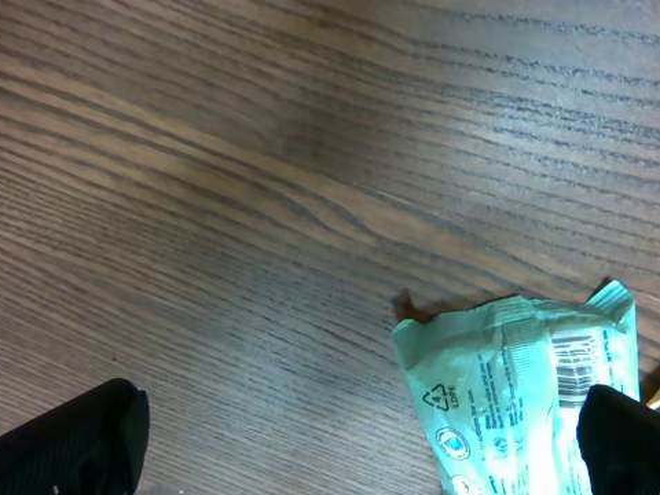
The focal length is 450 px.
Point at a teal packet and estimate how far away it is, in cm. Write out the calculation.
Position in the image: (505, 362)
Edges: (419, 415), (636, 382)
Size in pixels = √((636 − 419)² + (415 − 382)²) = 219 px
Physical size ≈ 7.2 cm
Distance from the camera = focal length × physical size / size in pixels = 450 × 7.2 / 219 = 14.8 cm
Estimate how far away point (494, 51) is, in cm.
14.0
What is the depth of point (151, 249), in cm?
17.3
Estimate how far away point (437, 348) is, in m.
0.15
